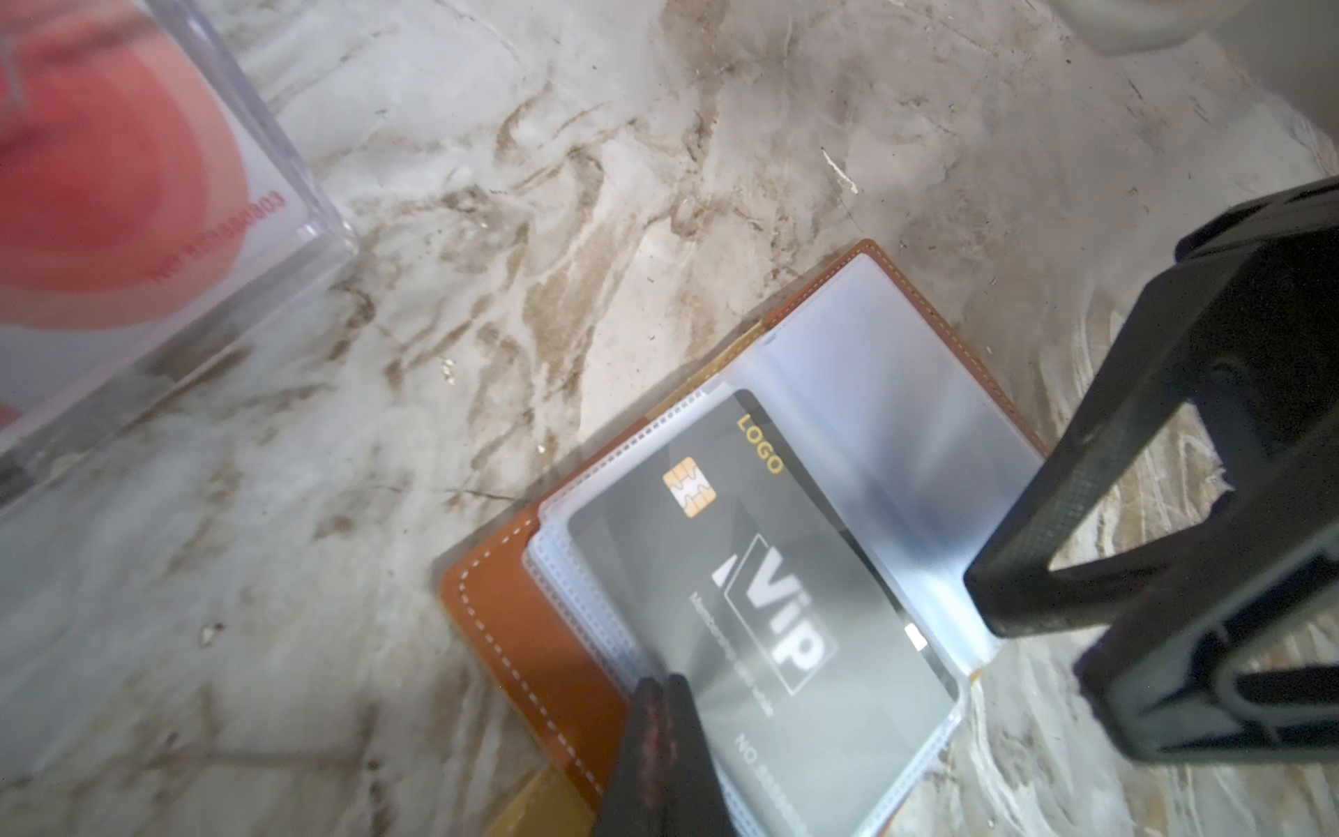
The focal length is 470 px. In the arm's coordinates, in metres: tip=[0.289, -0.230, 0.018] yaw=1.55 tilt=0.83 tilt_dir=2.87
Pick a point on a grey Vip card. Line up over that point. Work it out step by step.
Grey Vip card: pixel (727, 562)
Where the gripper would land: (644, 704)
Error right in the image ≈ 0.016 m
Error up in the image ≈ 0.027 m
Image right, in the arm's axes = (cos(yaw), sin(yaw)) = (cos(1.55), sin(1.55)) = (0.021, 1.000)
Image up, in the arm's axes = (-sin(yaw), cos(yaw)) = (-1.000, 0.021)
Move = error right * image right + error up * image up = 0.016 * (0.021, 1.000) + 0.027 * (-1.000, 0.021) = (-0.027, 0.017) m
Goal = tip + move = (0.289, -0.230) + (-0.027, 0.017) = (0.262, -0.213) m
Length of the move = sqrt((-0.027)^2 + 0.017^2) = 0.032 m
Lined up before moving (within 0.02 m)? 0.032 >= 0.02, so no
